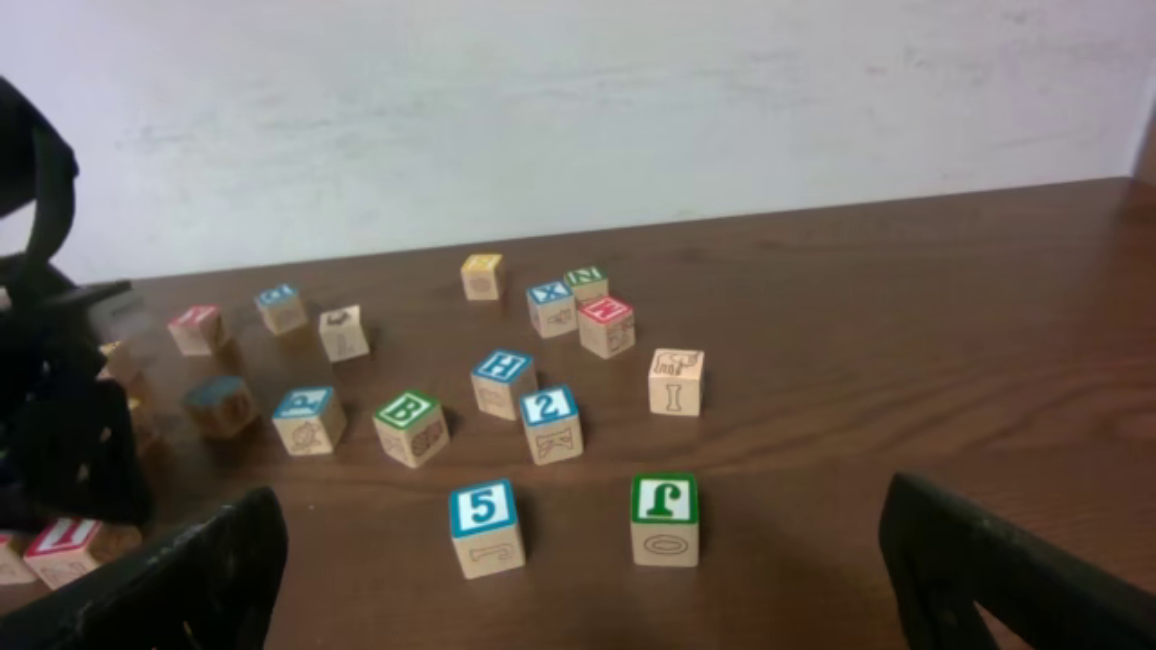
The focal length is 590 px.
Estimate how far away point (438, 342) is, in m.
0.464
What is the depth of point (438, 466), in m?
0.346
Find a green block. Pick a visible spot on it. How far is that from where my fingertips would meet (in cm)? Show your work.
Where the fingertips would meet: at (571, 537), depth ≈ 9.5 cm
Green block: at (663, 493), depth ≈ 27.2 cm
Forward = object depth − fingertip depth = 27.2 − 9.5 = 17.7 cm
Right of the fingertips ≈ 4.3 cm
Down from the fingertips ≈ 4.5 cm
Total distance = √(forward² + right² + down²) = √(17.7² + 4.3² + 4.5²) = 18.8 cm
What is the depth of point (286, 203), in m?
0.603
